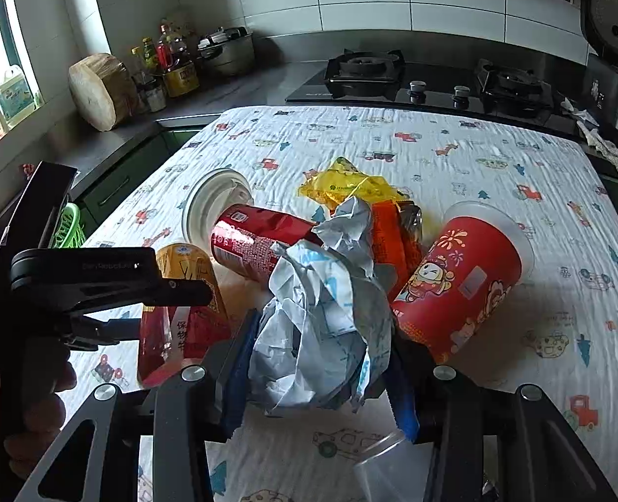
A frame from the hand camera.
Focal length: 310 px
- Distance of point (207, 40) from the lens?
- 0.868 metres
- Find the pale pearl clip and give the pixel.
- pale pearl clip not found
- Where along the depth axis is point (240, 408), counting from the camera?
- 0.078 metres
